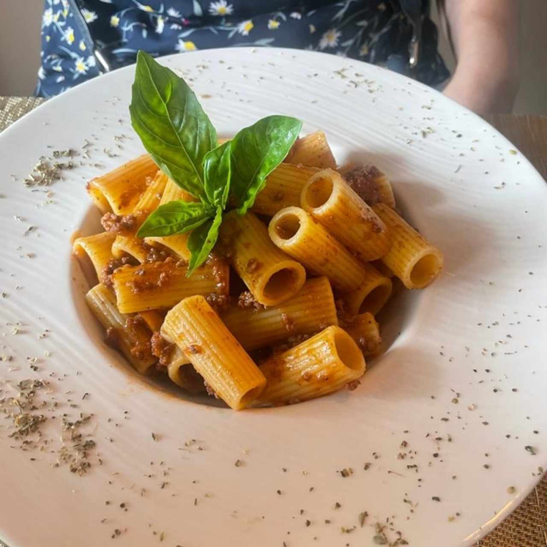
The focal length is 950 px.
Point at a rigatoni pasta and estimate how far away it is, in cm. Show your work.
Location: (265, 264)
Endpoints: (89, 283), (439, 264)
Span in pixels = √((439 − 89)² + (283 − 264)²) = 351 px
Physical span ≈ 14.0 cm
Distance from the camera = focal length × physical span ÷ span in pixels = 950 × 14.0 ÷ 351 = 37.9 cm
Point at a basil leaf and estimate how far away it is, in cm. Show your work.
Location: (171, 123)
Endpoints: (140, 51), (201, 195)
Span in pixels = √((201 − 140)² + (195 − 51)²) = 156 px
Physical span ≈ 6.1 cm
Distance from the camera = focal length × physical span ÷ span in pixels = 950 × 6.1 ÷ 156 = 37.1 cm
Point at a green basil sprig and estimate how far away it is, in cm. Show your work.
Location: (201, 157)
Endpoints: (140, 51), (240, 213)
Span in pixels = √((240 − 140)² + (213 − 51)²) = 190 px
Physical span ≈ 7.4 cm
Distance from the camera = focal length × physical span ÷ span in pixels = 950 × 7.4 ÷ 190 = 37.0 cm
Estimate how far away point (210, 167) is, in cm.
36.5
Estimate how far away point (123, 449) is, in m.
0.331
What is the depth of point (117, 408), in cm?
34.4
